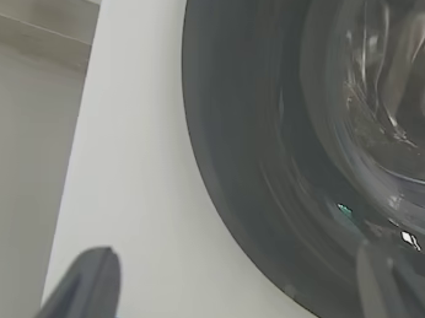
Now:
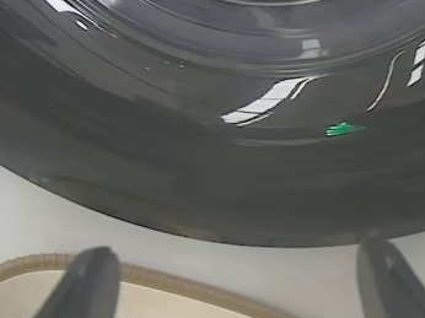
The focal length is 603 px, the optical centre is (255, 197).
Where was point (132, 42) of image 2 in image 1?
[417, 233]
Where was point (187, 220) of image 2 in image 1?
out of view
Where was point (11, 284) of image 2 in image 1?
out of view
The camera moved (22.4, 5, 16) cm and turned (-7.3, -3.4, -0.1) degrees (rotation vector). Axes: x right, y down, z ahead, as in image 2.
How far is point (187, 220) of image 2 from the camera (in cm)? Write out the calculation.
Same point in image 1: out of view, so can't triangulate
Depth: about 35.8 cm
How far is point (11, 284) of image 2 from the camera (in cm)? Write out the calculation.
Same point in image 1: out of view, so can't triangulate
Depth: about 42.3 cm
